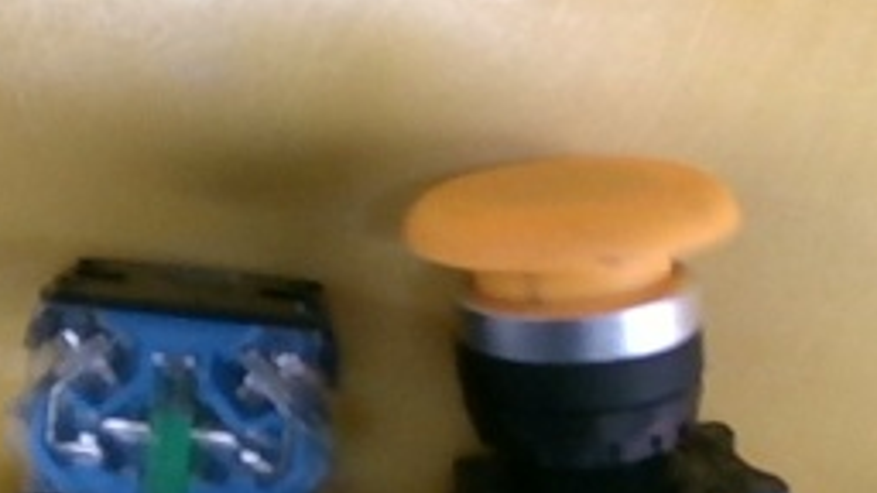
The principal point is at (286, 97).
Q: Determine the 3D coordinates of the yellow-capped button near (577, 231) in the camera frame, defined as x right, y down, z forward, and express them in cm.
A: (3.4, 1.6, 15.4)
